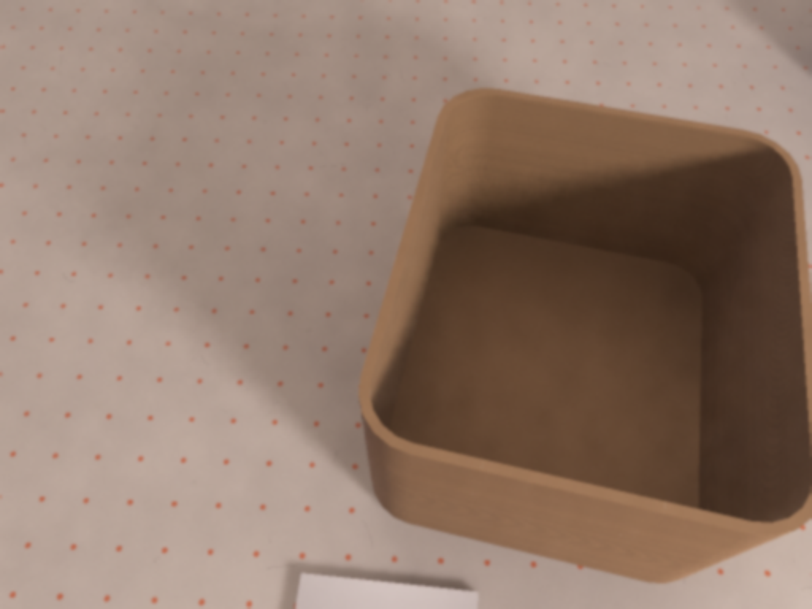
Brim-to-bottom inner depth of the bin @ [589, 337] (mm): 100
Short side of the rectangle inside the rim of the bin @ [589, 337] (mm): 150
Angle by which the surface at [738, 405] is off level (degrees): 90
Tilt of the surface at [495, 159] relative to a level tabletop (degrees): 90
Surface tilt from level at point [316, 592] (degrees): 0
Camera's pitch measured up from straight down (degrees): 30
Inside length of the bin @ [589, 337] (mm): 171
